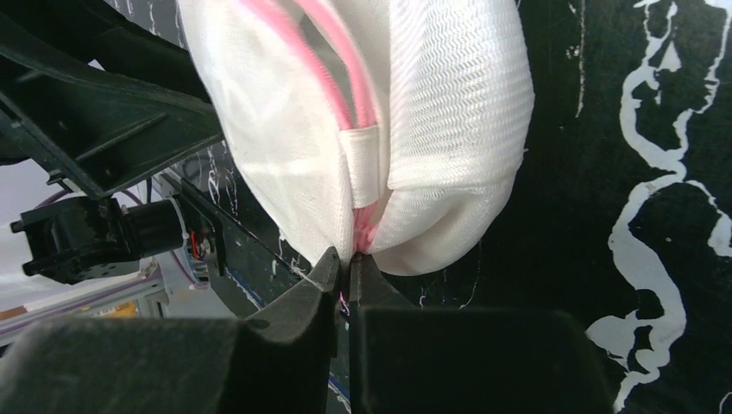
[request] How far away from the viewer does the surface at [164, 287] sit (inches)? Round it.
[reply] 30in
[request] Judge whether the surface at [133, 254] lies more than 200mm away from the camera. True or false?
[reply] true
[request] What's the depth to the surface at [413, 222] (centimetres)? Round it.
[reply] 12cm
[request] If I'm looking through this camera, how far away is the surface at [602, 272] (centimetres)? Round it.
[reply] 12cm
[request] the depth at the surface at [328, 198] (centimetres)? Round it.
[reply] 13cm
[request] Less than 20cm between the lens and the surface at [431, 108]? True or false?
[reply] true
